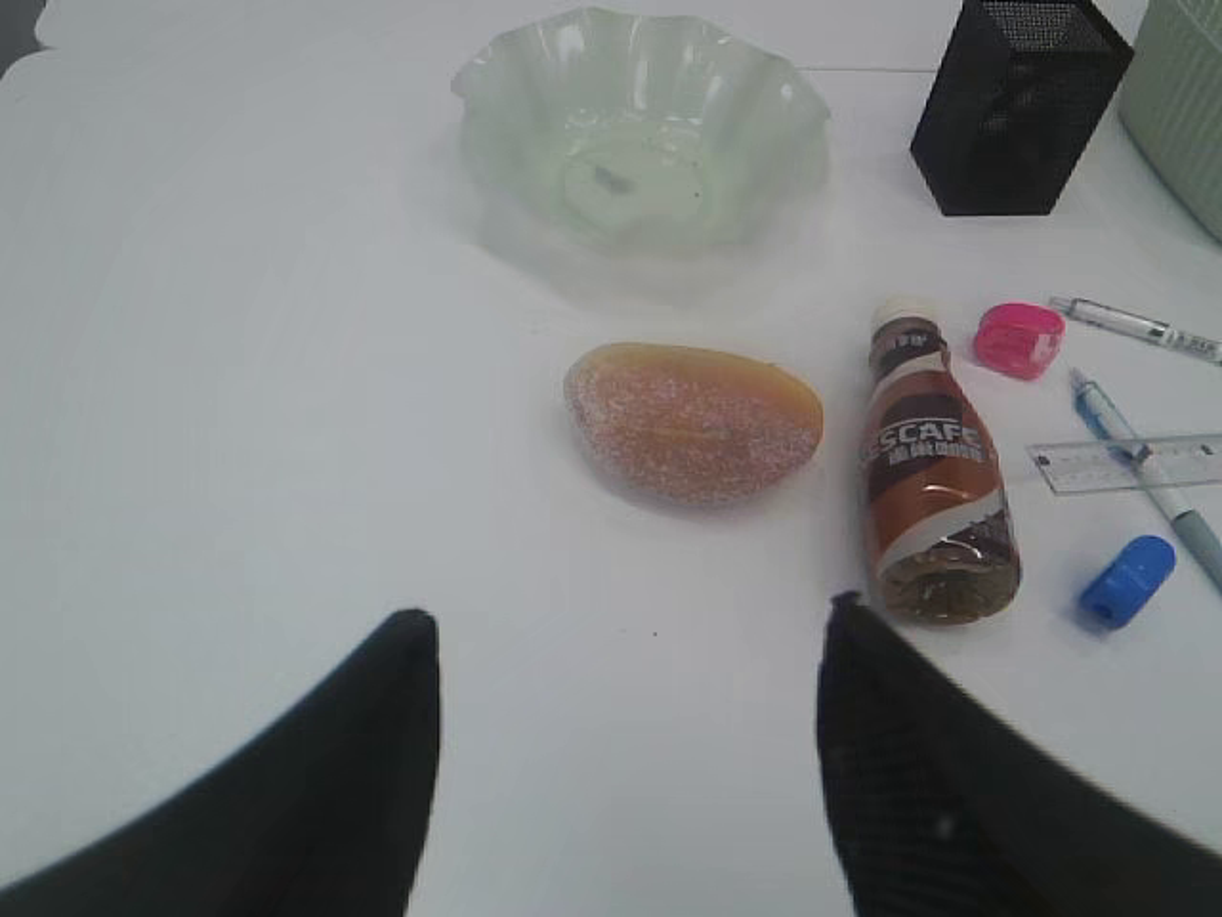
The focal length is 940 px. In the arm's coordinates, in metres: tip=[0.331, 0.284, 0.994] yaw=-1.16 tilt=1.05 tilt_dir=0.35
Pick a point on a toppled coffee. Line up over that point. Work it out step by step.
Toppled coffee: pixel (930, 480)
Where the gripper would land: below the picture
Offset right in the picture ≈ 0.147 m
Offset up in the picture ≈ 0.175 m
Picture right, in the arm's axes = (cos(yaw), sin(yaw)) = (cos(-1.16), sin(-1.16)) = (0.399, -0.917)
Picture up, in the arm's axes = (-sin(yaw), cos(yaw)) = (0.917, 0.399)
Move = offset right × picture right + offset up × picture up = 0.147 × (0.399, -0.917) + 0.175 × (0.917, 0.399) = (0.219, -0.065) m
New position = tip + move = (0.331, 0.284) + (0.219, -0.065) = (0.550, 0.219) m
Distance to move = √(0.219² + (-0.065)²) = 0.228 m
Lined up before the move (within 0.02 m)? 0.228 ≥ 0.02, so no
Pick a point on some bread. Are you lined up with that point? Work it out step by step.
Bread: pixel (694, 421)
Where the gripper would land: below the picture
Offset right in the picture ≈ 0.051 m
Offset up in the picture ≈ 0.196 m
Picture right, in the arm's axes = (cos(yaw), sin(yaw)) = (cos(-1.16), sin(-1.16)) = (0.399, -0.917)
Picture up, in the arm's axes = (-sin(yaw), cos(yaw)) = (0.917, 0.399)
Move = offset right × picture right + offset up × picture up = 0.051 × (0.399, -0.917) + 0.196 × (0.917, 0.399) = (0.200, 0.031) m
New position = tip + move = (0.331, 0.284) + (0.200, 0.031) = (0.531, 0.315) m
Distance to move = √(0.200² + 0.031²) = 0.202 m
Lined up (within 0.02 m)? 0.202 ≥ 0.02, so no
